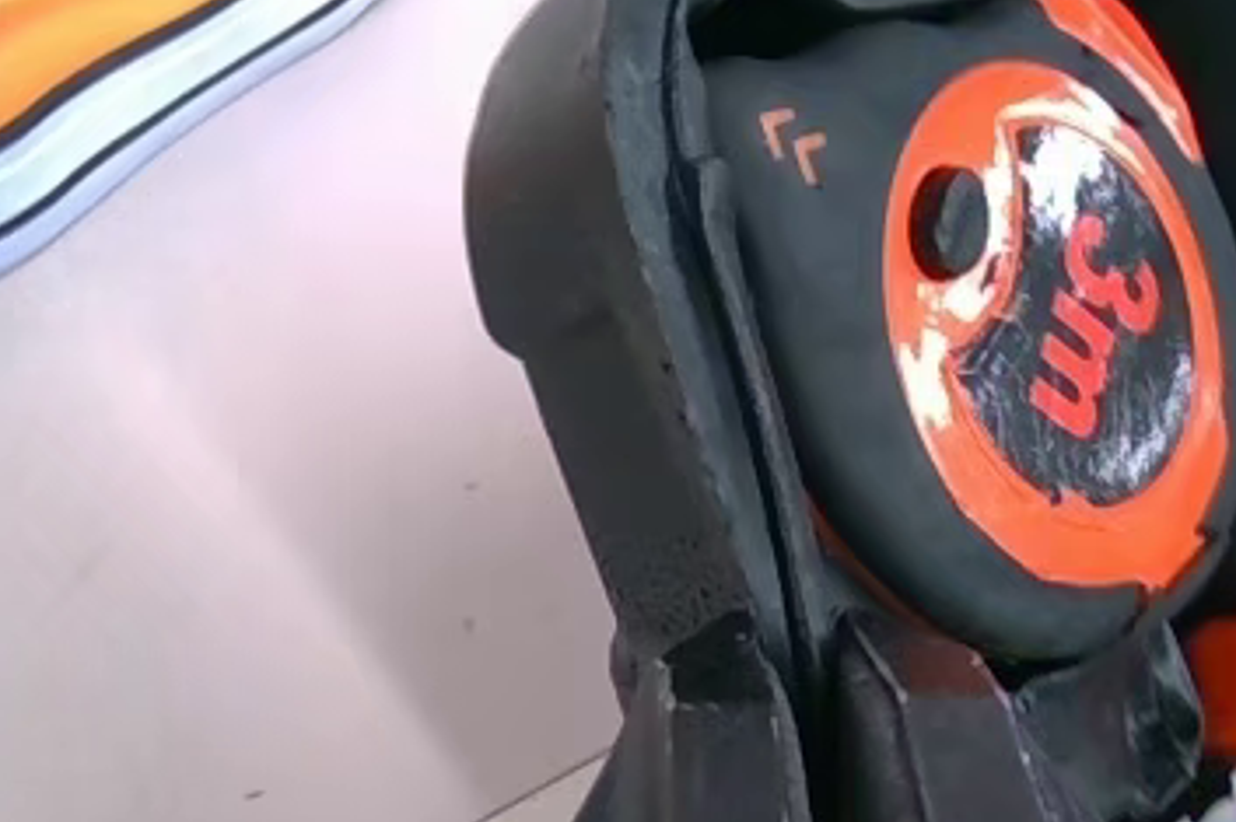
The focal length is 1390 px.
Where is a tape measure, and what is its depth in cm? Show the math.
Pixel: (985, 239)
Opposite edges: (935, 25), (1084, 652)
Size in the image = √((1084 - 935)² + (652 - 25)²) = 644 px
True size ≈ 5.3 cm
Distance from the camera = focal length × true size / size in the image = 1390 × 5.3 / 644 = 11.4 cm
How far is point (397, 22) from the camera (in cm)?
28.3
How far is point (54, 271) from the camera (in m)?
0.246
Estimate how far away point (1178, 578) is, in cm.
12.6
